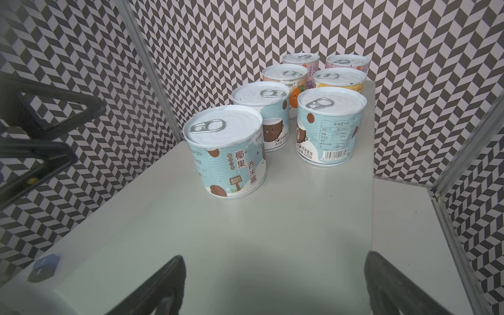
> Before approaching the pale pull-tab lid at [202, 127], how far must I move horizontally and vertically to be lined up?
You point straight at the pale pull-tab lid at [202, 127] after moving 6.4cm to the left and 4.2cm up.
> How far forward, along the gripper's axis, is the pale pull-tab lid at [202, 127] from the tips of the jaws?
The forward distance from the fingertips along the tool axis to the pale pull-tab lid at [202, 127] is 10.9cm.
> In the photo, does the light-blue can at [223, 132] appear to the left of the hand?
Yes
> How far is the light-blue can at [223, 132] beyond where the jaws currently end, along the gripper axis?
Along the gripper's pointing direction, the light-blue can at [223, 132] lies ahead of the fingertips by 9.6cm.
